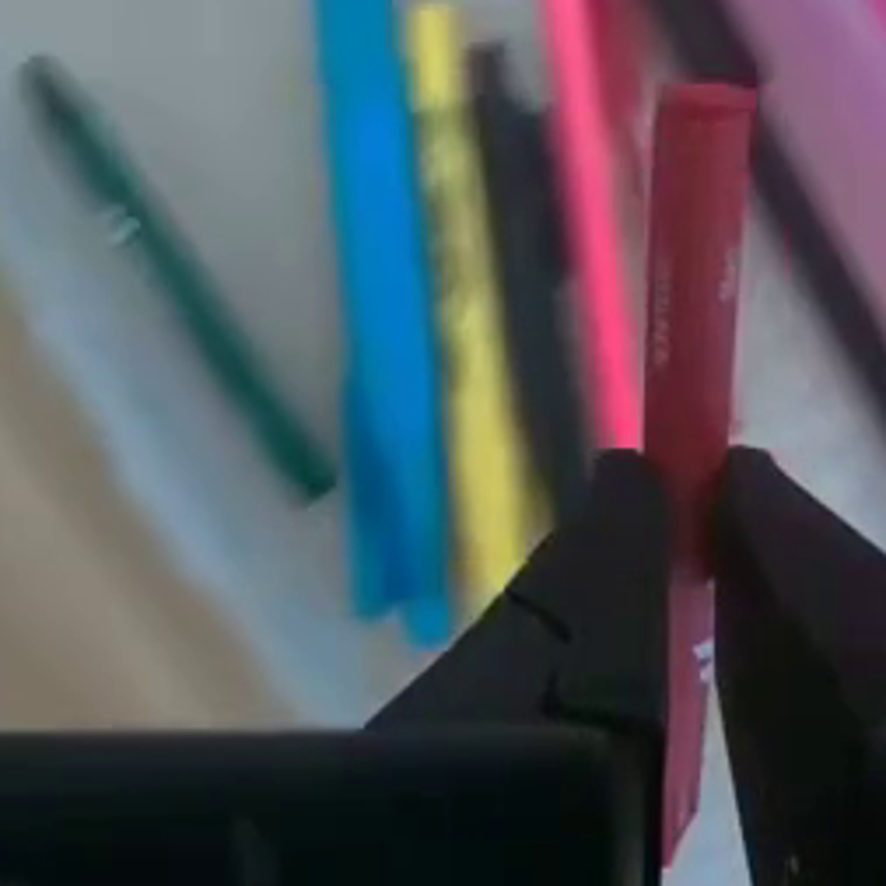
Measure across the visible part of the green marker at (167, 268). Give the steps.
Physical size ≈ 8.7 cm
Endpoints: (29, 65), (320, 494)
Size in the image = √((320 - 29)² + (494 - 65)²) = 518 px
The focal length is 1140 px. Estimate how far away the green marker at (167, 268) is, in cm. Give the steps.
Depth = focal length × physical size / size in the image = 1140 × 8.7 / 518 = 19.1 cm
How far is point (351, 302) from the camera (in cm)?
19.1
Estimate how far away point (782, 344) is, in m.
0.213
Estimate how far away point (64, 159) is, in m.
0.194
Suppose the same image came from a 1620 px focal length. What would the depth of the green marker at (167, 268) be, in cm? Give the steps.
Depth = focal length × physical size / size in the image = 1620 × 8.7 / 518 = 27.2 cm
